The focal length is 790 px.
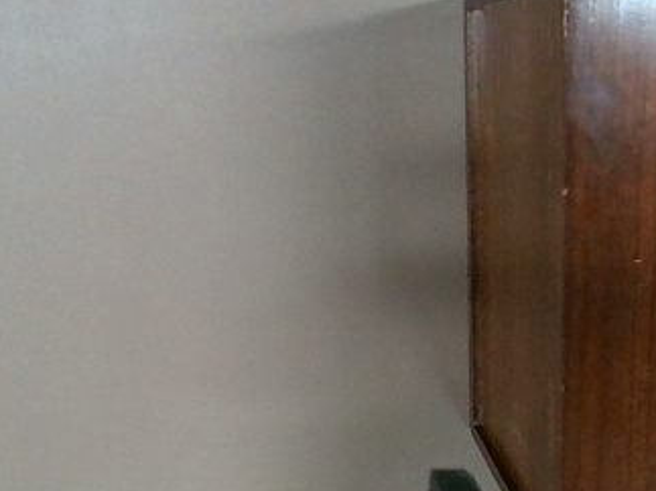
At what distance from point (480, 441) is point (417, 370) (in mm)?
71

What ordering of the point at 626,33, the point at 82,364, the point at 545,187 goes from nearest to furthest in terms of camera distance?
1. the point at 626,33
2. the point at 545,187
3. the point at 82,364

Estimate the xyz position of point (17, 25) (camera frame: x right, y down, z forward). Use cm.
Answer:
(-23.7, -16.8, 57.3)

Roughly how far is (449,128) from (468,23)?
0.258 ft

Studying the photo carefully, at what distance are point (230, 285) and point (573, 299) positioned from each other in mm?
290

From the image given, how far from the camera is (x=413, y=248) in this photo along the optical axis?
0.63 m

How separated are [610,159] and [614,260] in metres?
0.05

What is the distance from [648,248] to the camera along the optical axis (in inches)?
16.35

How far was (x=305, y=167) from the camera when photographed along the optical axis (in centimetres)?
60.8

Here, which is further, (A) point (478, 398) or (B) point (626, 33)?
(A) point (478, 398)

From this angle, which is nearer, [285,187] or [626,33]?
[626,33]

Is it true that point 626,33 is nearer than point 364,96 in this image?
Yes

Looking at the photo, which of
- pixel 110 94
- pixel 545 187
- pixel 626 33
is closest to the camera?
pixel 626 33

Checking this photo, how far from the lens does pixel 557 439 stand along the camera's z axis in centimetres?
44.3

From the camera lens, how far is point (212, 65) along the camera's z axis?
0.59 metres

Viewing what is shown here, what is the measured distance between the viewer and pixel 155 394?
2.105 ft

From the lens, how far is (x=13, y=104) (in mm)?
585

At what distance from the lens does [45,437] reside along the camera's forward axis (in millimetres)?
645

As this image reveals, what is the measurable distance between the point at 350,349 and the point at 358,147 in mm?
163

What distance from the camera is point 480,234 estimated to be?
1.954ft

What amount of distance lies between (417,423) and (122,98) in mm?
352

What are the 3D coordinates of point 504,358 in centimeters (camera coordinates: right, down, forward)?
(11.8, 7.6, 55.2)

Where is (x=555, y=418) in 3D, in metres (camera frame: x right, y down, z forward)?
(0.122, 0.094, 0.445)
